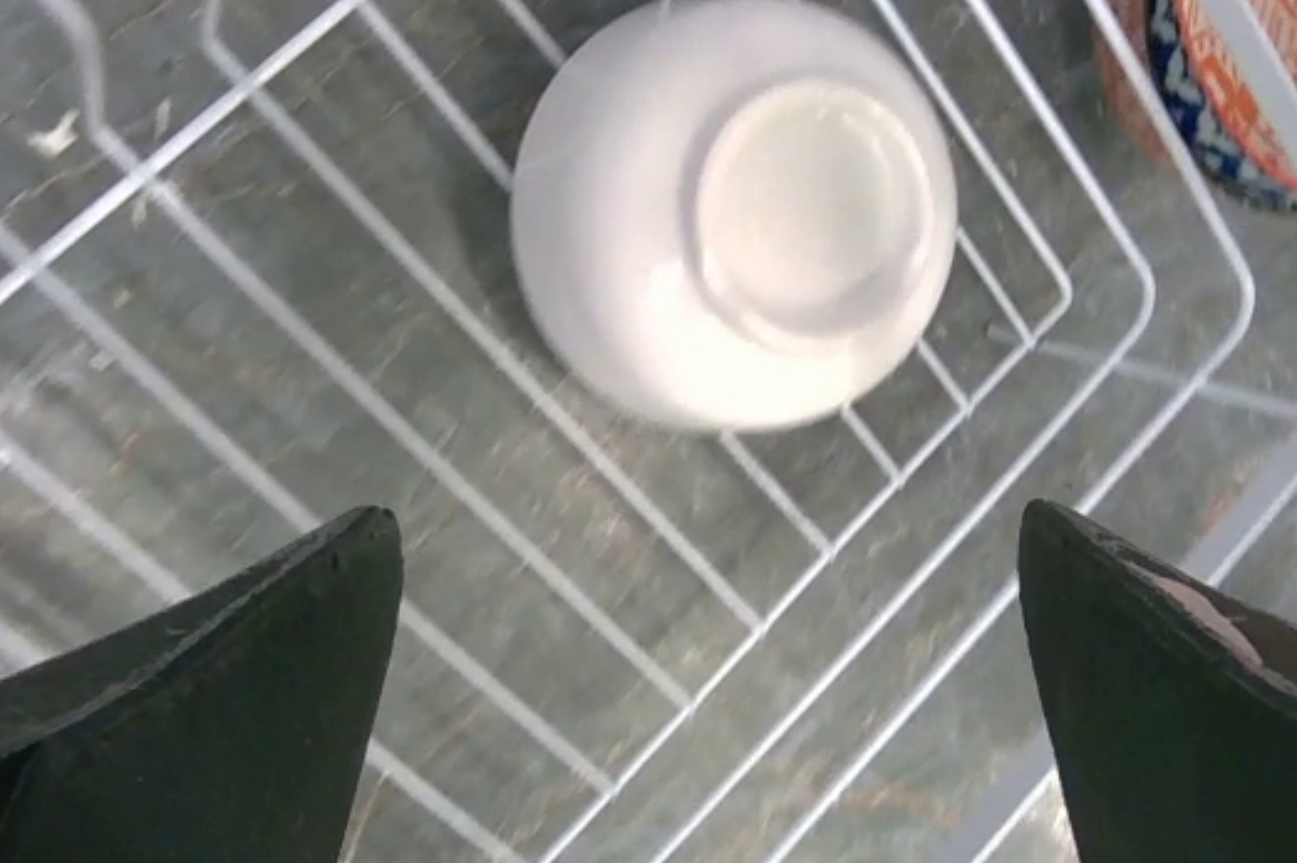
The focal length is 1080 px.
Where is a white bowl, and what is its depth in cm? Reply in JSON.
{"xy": [735, 184], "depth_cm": 22.7}
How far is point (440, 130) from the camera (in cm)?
27.3
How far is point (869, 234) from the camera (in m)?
0.241
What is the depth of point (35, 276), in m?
0.244
